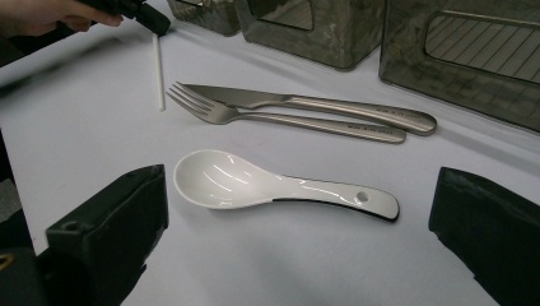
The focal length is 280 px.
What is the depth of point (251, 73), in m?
0.276
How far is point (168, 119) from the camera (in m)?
0.256
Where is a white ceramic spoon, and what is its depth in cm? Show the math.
Position in the image: (255, 185)
Endpoints: (173, 176), (385, 191)
Apparent span = sqrt((385 - 173)^2 + (191 - 176)^2) = 213 px
True span: about 12.7 cm
Depth = focal length * true span / apparent span = 280 * 12.7 / 213 = 16.7 cm
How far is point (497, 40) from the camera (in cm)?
22.7
